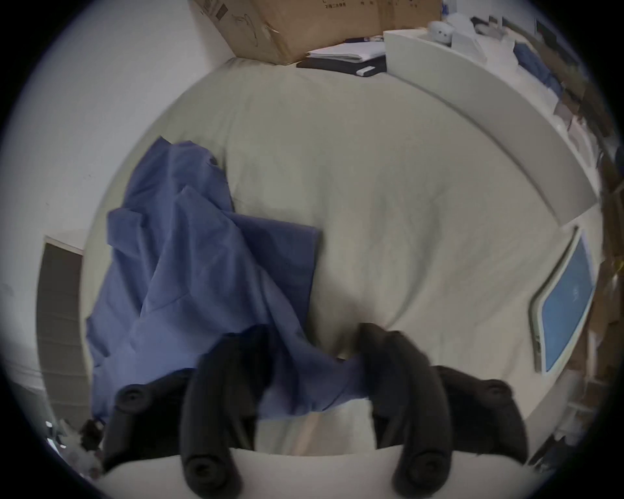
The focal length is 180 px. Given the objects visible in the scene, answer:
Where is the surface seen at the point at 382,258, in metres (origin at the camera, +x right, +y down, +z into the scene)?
(0.043, 0.005, 0.106)

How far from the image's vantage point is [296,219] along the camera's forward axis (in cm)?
12.6

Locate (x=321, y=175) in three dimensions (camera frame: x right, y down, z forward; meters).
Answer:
(0.007, -0.056, 0.131)

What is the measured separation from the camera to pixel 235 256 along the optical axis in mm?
154

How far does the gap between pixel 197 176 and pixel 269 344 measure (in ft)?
0.719

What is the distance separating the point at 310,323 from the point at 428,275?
0.078m

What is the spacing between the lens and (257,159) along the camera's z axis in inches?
6.03

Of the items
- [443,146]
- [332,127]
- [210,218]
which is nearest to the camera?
[443,146]

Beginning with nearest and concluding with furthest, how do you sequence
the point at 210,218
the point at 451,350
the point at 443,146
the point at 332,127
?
the point at 451,350
the point at 443,146
the point at 332,127
the point at 210,218

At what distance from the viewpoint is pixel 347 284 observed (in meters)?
0.107

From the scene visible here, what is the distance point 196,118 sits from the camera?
237 mm

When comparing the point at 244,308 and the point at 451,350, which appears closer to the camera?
the point at 451,350

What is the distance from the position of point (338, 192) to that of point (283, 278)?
0.237ft

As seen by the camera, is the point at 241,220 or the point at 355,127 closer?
the point at 355,127

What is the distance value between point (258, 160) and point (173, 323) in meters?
0.186

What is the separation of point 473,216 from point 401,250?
64mm

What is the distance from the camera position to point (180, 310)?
0.501 feet

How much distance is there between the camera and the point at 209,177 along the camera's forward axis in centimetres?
19.7

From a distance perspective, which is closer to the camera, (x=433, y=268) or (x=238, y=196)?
(x=433, y=268)

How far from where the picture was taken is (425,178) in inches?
4.38

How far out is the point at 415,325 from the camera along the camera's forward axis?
0.092 metres

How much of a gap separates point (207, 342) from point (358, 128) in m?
0.240

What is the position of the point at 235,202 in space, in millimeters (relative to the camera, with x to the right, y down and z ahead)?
(-65, -40, 146)
